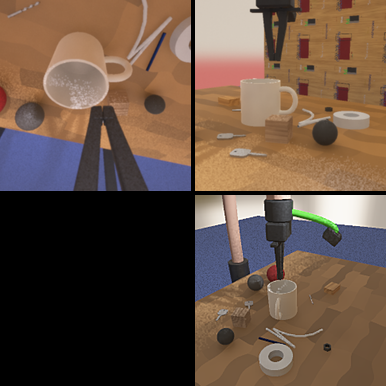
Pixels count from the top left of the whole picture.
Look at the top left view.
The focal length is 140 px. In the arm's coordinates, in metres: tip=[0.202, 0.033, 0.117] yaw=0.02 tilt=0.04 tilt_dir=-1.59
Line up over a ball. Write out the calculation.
Ball: at (154, 104)
Where the gripper would land: (97, 53)
Offset right in the image ≈ 0.110 m
Offset up in the image ≈ -0.096 m
Image right, in the arm's axes = (cos(yaw), sin(yaw)) = (cos(0.02), sin(0.02)) = (1.000, 0.020)
Image up, in the arm's axes = (-sin(yaw), cos(yaw)) = (-0.020, 1.000)
Move = offset right · image right + offset up · image up = 0.110 · (1.000, 0.020) + (-0.096) · (-0.020, 1.000) = (0.112, -0.094) m
Goal = tip + move = (0.202, 0.033) + (0.112, -0.094) = (0.314, -0.061) m
Length of the move = √(0.112² + (-0.094)²) = 0.146 m
Lined up before the move (within 0.02 m)? 0.146 ≥ 0.02, so no
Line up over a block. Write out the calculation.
Block: at (119, 101)
Where the gripper would land: (97, 53)
Offset right in the image ≈ 0.041 m
Offset up in the image ≈ -0.085 m
Image right, in the arm's axes = (cos(yaw), sin(yaw)) = (cos(0.02), sin(0.02)) = (1.000, 0.020)
Image up, in the arm's axes = (-sin(yaw), cos(yaw)) = (-0.020, 1.000)
Move = offset right · image right + offset up · image up = 0.041 · (1.000, 0.020) + (-0.085) · (-0.020, 1.000) = (0.043, -0.084) m
Goal = tip + move = (0.202, 0.033) + (0.043, -0.084) = (0.245, -0.051) m
Length of the move = √(0.043² + (-0.084)²) = 0.094 m
Lined up before the move (within 0.02 m)? 0.094 ≥ 0.02, so no
